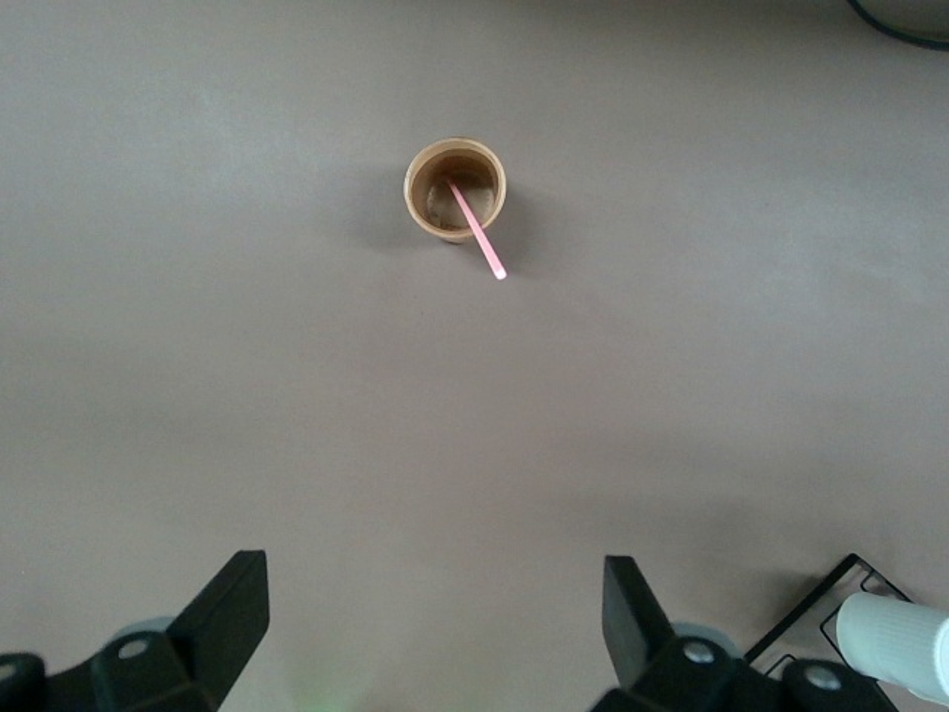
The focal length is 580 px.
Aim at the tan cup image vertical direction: Up
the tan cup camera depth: 523 millimetres
